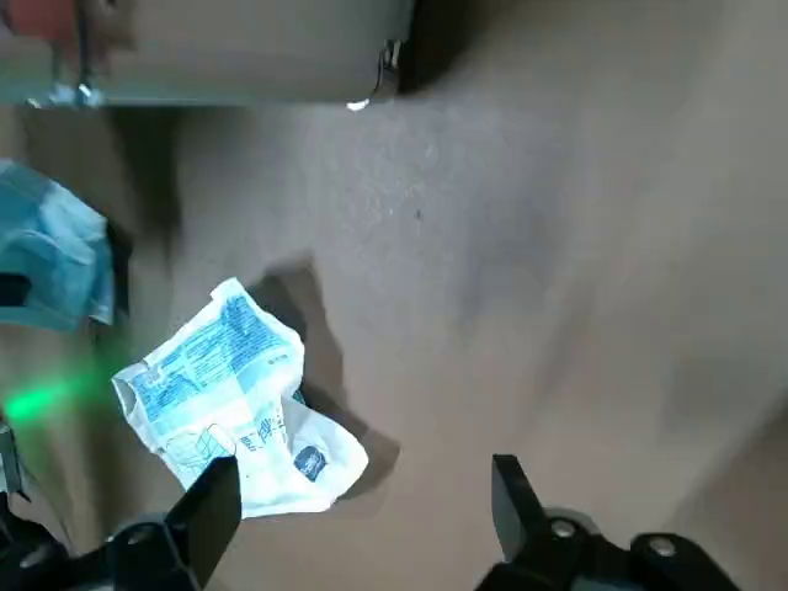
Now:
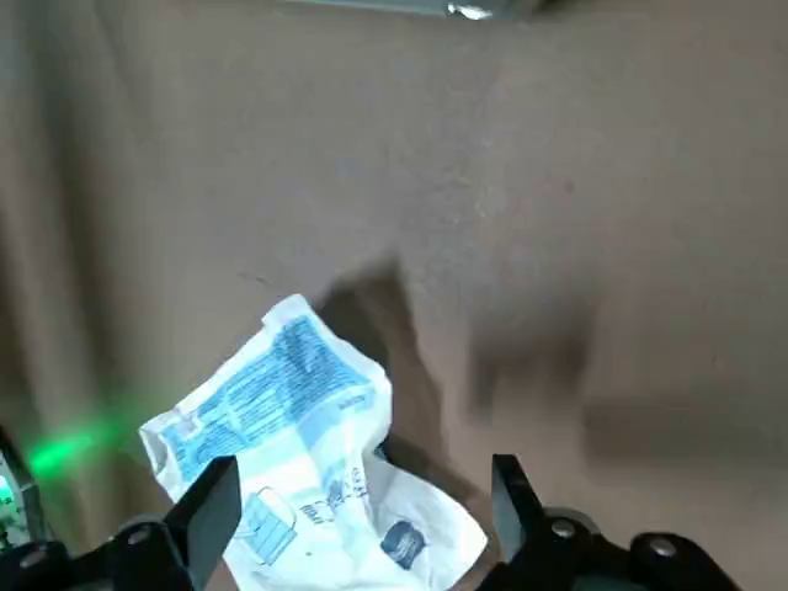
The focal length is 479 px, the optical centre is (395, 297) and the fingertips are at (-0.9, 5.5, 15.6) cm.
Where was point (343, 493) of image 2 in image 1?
[271, 427]
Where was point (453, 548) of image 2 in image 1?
[346, 466]
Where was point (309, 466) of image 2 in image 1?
[245, 406]
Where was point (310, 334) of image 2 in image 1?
[247, 307]
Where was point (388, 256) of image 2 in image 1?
[305, 251]
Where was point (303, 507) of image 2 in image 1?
[241, 438]
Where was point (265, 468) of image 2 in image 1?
[213, 408]
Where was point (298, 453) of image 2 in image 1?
[237, 397]
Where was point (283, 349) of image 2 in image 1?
[227, 317]
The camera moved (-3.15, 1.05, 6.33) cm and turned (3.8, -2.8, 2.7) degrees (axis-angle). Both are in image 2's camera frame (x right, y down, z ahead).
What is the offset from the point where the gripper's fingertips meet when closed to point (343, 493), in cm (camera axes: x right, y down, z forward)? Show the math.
Same point in image 1: (271, 427)
Lens distortion: small
Without the rotation = (271, 427) rotated by (-3.8, 2.8, -2.7) degrees = (300, 465)
Shift in x = 300 - 343 = -43 px
Pixels from centre = 300 - 395 = -95 px
Depth = (focal length · move right - pixels from centre · move ahead) / shift = (479 · (-3.15) - (-95) · 6.33) / (-43) = (-1508.85 - (-601.35)) / (-43) = -907.5 / (-43) = 21.1 cm
Right of the camera = (x - centre x) · depth / focal length = (343 - 395) · 21.1 / 479 = -2.3 cm
Down from the camera = (y - centre y) · depth / focal length = (493 - 297) · 21.1 / 479 = 8.6 cm
Offset = (right, down, depth) - fingertips = (-2.3, 8.6, 21.1) - (-0.9, 5.5, 15.6) = (-1.4, 3.1, 5.5) cm
Would the fingertips close on that exact spot? no
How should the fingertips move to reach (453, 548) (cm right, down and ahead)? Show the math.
Same point in image 1: (346, 466)
Lens distortion: small
Without the rotation = (346, 466) rotated by (-3.8, 2.8, -2.7) degrees = (378, 504)
Shift in x = 378 - 453 = -75 px
Pixels from centre = 378 - 395 = -17 px
Depth = (focal length · move right - pixels from centre · move ahead) / shift = (479 · (-3.15) - (-17) · 6.33) / (-75) = (-1508.85 - (-107.61)) / (-75) = -1401.24 / (-75) = 18.7 cm
Right of the camera = (x - centre x) · depth / focal length = (453 - 395) · 18.7 / 479 = 2.3 cm
Down from the camera = (y - centre y) · depth / focal length = (548 - 297) · 18.7 / 479 = 9.8 cm
Offset = (right, down, depth) - fingertips = (2.3, 9.8, 18.7) - (-0.9, 5.5, 15.6) = (3.2, 4.3, 3.1) cm
Would the fingertips close on that exact spot? no
